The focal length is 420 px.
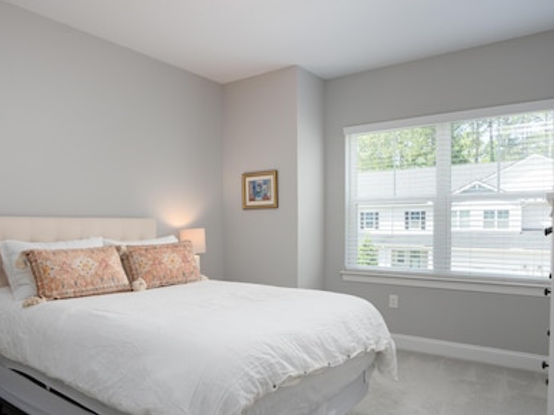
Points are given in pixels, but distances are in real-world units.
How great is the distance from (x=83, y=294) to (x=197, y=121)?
2.41 m

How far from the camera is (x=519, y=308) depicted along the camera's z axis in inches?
145

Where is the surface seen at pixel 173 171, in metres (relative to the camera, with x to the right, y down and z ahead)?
(-1.01, -0.34, 3.93)

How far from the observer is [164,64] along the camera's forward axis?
3.88 m

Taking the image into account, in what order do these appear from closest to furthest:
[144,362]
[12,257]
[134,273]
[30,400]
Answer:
[144,362] → [30,400] → [12,257] → [134,273]

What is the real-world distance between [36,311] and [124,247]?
3.03ft

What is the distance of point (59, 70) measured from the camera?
9.75 feet

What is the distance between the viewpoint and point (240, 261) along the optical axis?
437 centimetres

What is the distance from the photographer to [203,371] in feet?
4.42

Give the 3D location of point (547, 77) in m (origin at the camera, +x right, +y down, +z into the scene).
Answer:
(2.03, -0.98, 3.68)

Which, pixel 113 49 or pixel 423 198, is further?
pixel 423 198

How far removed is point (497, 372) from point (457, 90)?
235 centimetres

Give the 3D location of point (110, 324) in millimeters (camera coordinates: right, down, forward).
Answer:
(-729, 512, 1707)

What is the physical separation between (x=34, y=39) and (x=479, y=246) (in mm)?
3887

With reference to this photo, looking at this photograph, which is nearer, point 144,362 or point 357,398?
point 144,362

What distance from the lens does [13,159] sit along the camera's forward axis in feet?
8.65

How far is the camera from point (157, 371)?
4.65 feet

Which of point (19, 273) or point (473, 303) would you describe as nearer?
point (19, 273)

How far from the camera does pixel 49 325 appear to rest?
1857 mm

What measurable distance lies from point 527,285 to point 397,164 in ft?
4.82

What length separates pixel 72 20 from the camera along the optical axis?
2984 mm

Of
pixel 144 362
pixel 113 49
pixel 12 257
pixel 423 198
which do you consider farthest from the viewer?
pixel 423 198

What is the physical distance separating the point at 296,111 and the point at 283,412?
9.89ft
